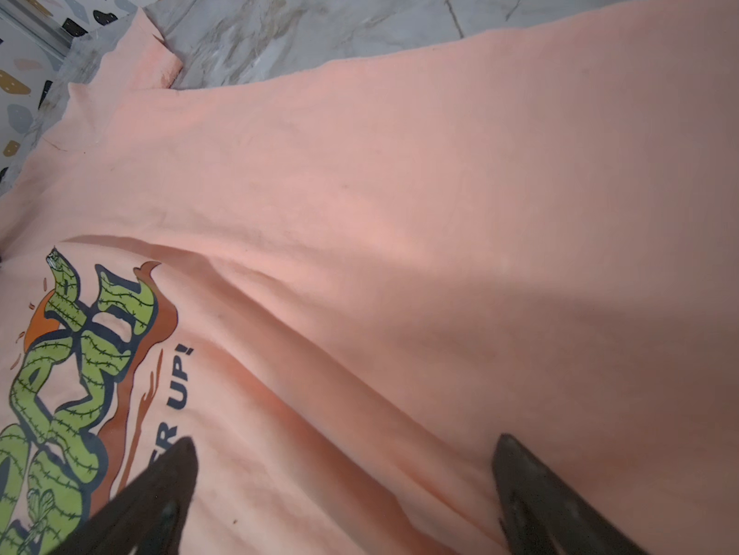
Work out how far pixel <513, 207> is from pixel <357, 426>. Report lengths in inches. Around 3.8 in.
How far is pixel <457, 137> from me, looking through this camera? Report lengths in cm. Around 13.9 cm.
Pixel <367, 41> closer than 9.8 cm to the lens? No.
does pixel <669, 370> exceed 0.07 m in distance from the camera Yes.
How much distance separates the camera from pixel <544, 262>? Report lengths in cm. Around 11.2 cm.
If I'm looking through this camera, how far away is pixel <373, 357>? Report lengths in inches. Around 4.9 in.
